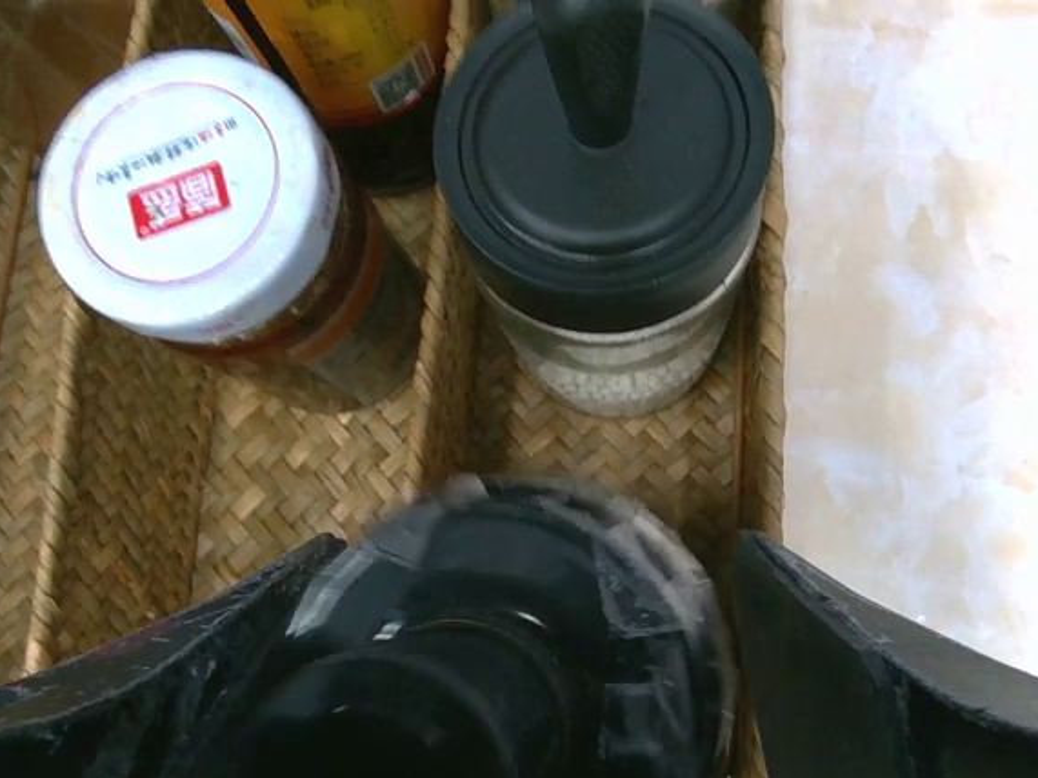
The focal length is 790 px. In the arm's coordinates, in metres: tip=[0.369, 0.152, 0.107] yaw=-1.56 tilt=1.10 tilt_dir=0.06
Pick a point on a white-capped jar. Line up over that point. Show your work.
White-capped jar: pixel (217, 240)
Spot straight below the gripper: (541, 549)
Gap right in the picture: about -0.065 m
Gap up in the picture: about 0.062 m
Picture right, in the arm's axes = (cos(yaw), sin(yaw)) = (cos(-1.56), sin(-1.56)) = (0.011, -1.000)
Picture up, in the arm's axes = (-sin(yaw), cos(yaw)) = (1.000, 0.011)
Move = gap right * picture right + gap up * picture up = -0.065 * (0.011, -1.000) + 0.062 * (1.000, 0.011) = (0.061, 0.066) m
New position = tip + move = (0.369, 0.152) + (0.061, 0.066) = (0.430, 0.218) m
Length of the move = sqrt(0.061^2 + 0.066^2) = 0.090 m
Lined up before the move (within 0.02 m)? 0.090 >= 0.02, so no
